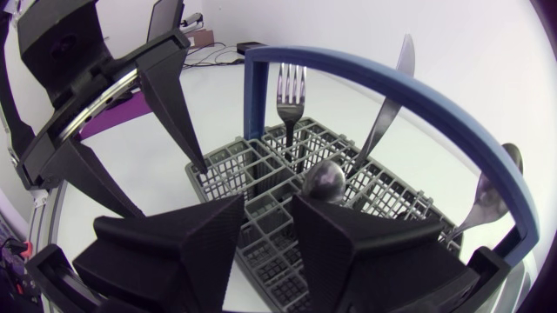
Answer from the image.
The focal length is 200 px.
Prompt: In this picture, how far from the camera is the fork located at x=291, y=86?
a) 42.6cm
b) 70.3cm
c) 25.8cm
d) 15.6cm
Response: d)

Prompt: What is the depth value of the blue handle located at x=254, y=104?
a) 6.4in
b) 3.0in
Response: a)

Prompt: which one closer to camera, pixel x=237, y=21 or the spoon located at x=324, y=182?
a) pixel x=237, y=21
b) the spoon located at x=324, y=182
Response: b)

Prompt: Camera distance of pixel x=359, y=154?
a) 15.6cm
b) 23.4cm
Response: a)

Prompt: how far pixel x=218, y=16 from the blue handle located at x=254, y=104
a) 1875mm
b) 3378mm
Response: a)

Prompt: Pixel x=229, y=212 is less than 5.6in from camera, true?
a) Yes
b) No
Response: a)

